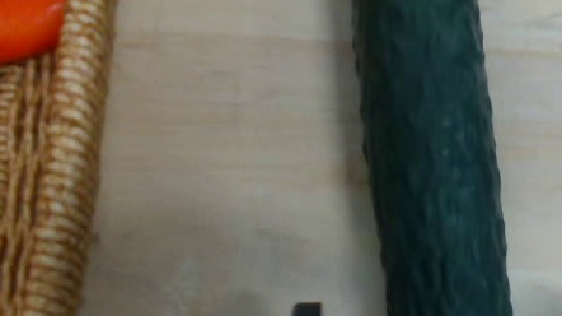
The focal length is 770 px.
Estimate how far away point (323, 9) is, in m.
0.26
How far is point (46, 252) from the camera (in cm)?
15.4
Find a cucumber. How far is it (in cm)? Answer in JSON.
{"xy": [430, 185], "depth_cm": 20.6}
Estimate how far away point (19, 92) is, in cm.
23.3
